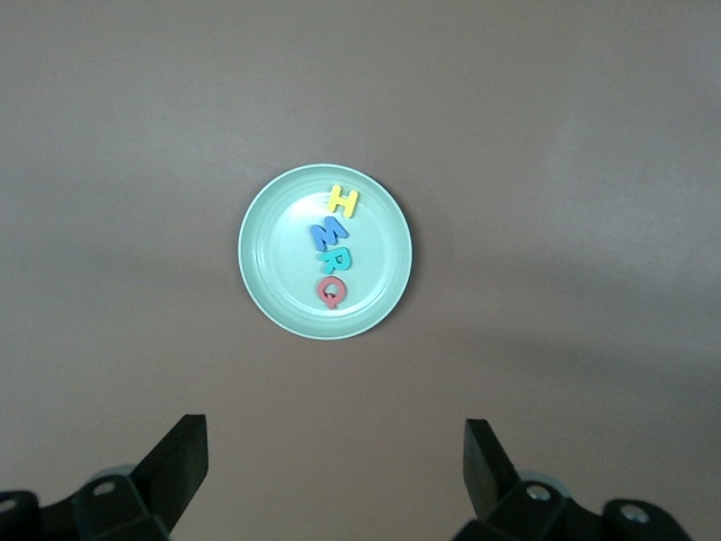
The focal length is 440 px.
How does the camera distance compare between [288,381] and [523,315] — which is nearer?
[523,315]

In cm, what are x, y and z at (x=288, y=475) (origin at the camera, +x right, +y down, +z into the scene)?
(-9.8, 26.0, 56.5)

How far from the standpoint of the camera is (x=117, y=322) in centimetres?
55.8

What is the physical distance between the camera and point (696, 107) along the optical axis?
18.10 inches

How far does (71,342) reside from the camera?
0.568 m

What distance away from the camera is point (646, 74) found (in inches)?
18.10

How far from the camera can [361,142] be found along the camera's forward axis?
49.6 centimetres

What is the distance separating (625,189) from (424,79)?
25.3 cm

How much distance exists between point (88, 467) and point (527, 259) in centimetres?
63.7

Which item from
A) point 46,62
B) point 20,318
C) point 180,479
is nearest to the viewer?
point 180,479

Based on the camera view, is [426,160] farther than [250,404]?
No

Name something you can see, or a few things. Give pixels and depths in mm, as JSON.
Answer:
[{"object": "green plate", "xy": [265, 265], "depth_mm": 518}]

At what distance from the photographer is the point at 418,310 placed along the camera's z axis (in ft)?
1.697

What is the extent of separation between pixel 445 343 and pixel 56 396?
52.0 cm

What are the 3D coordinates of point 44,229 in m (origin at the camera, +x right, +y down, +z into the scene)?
(-0.405, -0.058, 0.548)

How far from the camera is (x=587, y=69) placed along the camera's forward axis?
1.523 ft

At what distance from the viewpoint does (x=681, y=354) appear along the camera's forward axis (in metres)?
0.498

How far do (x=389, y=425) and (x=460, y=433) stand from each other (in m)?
0.087
